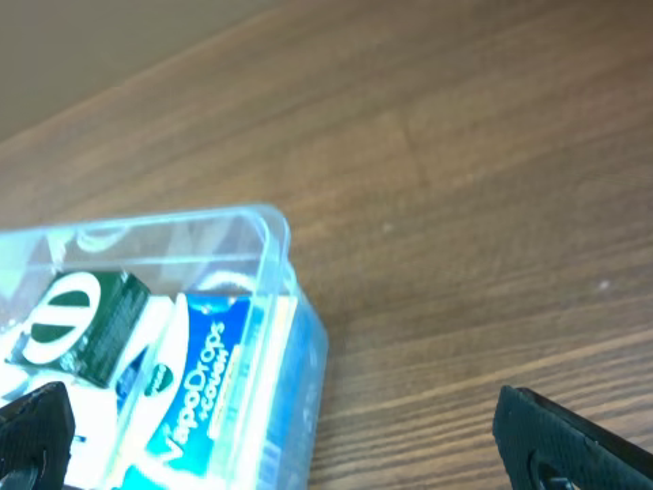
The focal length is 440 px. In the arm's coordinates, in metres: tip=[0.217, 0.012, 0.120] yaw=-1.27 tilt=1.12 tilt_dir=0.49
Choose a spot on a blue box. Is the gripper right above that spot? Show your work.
Blue box: pixel (197, 374)
Going straight down, the gripper lands: below the picture
Gap right in the picture ~ -0.094 m
Gap up in the picture ~ 0.055 m
Picture right, in the arm's axes = (cos(yaw), sin(yaw)) = (cos(-1.27), sin(-1.27)) = (0.296, -0.955)
Picture up, in the arm's axes = (-sin(yaw), cos(yaw)) = (0.955, 0.296)
Move = gap right * picture right + gap up * picture up = -0.094 * (0.296, -0.955) + 0.055 * (0.955, 0.296) = (0.025, 0.106) m
New position = tip + move = (0.217, 0.012) + (0.025, 0.106) = (0.242, 0.118) m
Length of the move = sqrt(0.025**2 + 0.106**2) = 0.109 m
Lined up (within 0.02 m)? 0.109 >= 0.02, so no
